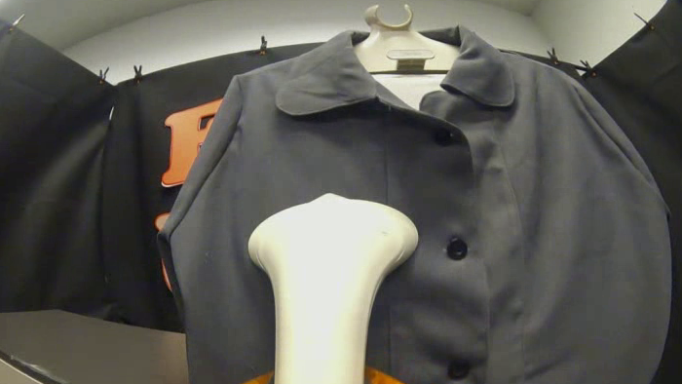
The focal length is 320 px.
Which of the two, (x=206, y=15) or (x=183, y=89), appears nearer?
(x=183, y=89)

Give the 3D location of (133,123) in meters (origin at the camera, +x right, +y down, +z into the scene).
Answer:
(-0.769, -0.336, 1.012)

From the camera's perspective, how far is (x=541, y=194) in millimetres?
221

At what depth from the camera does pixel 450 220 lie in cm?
21.2

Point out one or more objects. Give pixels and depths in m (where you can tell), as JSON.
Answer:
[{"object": "white back wall", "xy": [287, 13], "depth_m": 1.670}, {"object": "grey-topped cabinet", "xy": [72, 383], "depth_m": 0.167}, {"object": "pale hanger", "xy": [400, 47]}]

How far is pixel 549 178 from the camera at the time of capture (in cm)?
22.7

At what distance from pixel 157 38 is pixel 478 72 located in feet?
7.100

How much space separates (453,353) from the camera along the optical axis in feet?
0.578

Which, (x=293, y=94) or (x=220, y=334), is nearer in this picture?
(x=220, y=334)

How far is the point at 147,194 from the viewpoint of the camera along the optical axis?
37.22 inches

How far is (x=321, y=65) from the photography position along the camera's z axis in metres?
0.293

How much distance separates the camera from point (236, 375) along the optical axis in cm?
17.7

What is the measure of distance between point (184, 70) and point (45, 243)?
877 millimetres

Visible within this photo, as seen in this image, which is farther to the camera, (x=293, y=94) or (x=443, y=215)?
(x=293, y=94)

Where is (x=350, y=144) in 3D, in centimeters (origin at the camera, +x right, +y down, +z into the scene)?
(0.8, -4.3, 24.8)

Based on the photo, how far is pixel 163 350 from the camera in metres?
0.324

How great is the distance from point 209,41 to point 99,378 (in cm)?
195.8

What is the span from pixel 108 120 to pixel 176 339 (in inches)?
42.80
